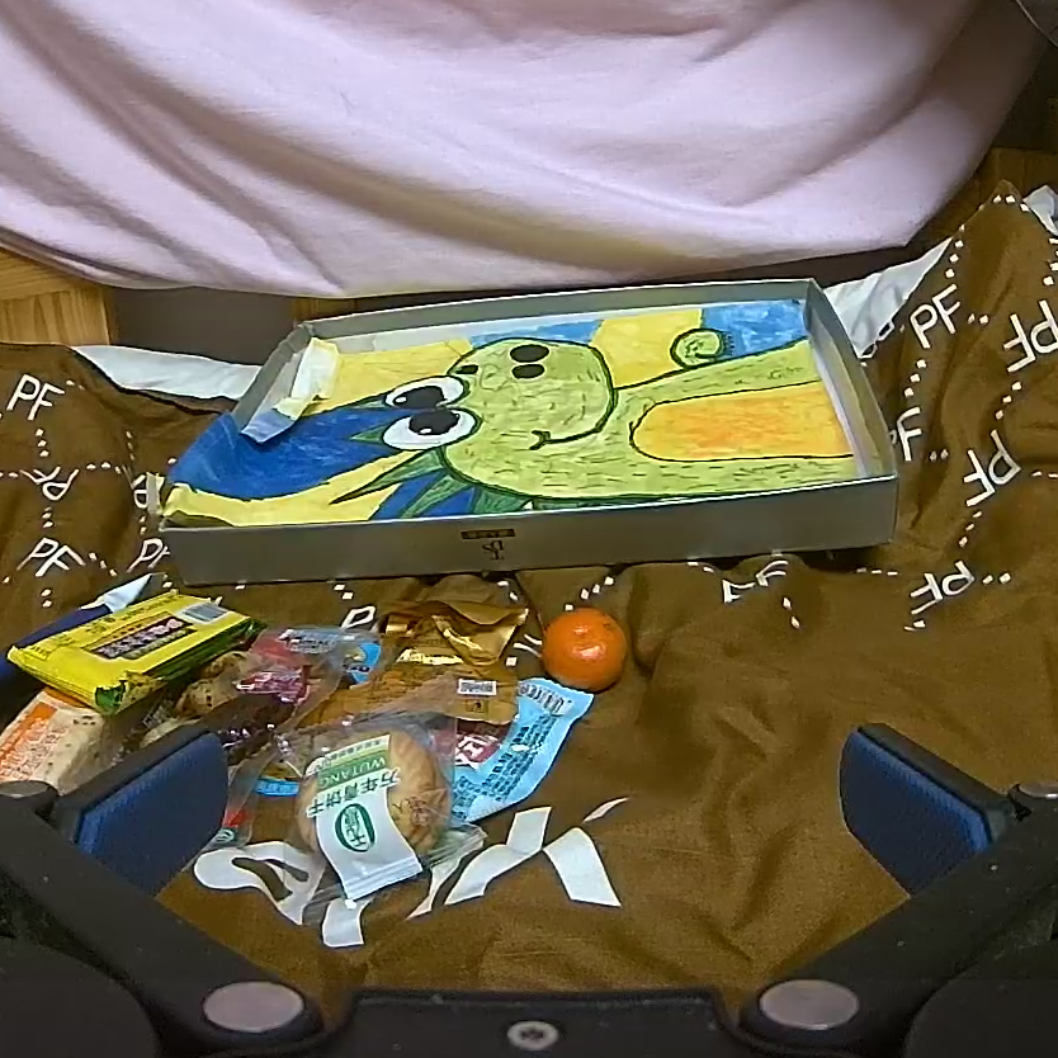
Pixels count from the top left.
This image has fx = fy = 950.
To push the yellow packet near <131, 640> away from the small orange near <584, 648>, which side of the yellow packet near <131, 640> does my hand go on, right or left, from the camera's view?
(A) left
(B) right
B
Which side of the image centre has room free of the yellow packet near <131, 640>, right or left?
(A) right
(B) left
A
